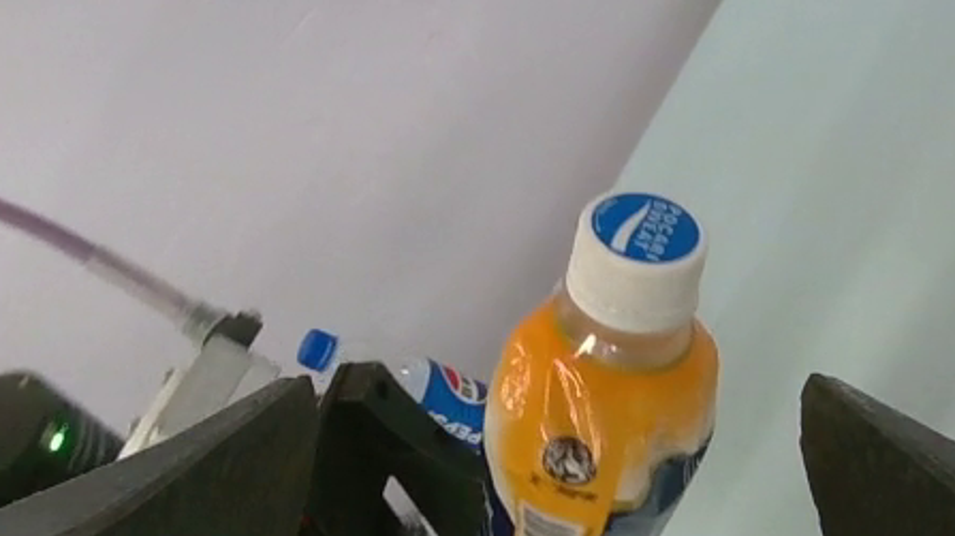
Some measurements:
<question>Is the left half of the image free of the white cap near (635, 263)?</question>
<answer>Yes</answer>
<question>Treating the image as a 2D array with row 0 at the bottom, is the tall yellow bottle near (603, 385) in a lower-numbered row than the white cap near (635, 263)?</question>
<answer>Yes</answer>
